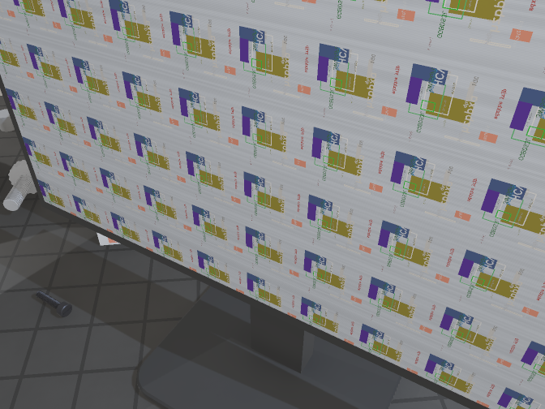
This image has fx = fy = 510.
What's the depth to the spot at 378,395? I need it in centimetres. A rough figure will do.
about 46 cm
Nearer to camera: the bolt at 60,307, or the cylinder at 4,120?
the bolt
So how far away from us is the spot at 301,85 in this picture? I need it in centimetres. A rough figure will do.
about 29 cm
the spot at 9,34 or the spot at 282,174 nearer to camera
the spot at 282,174
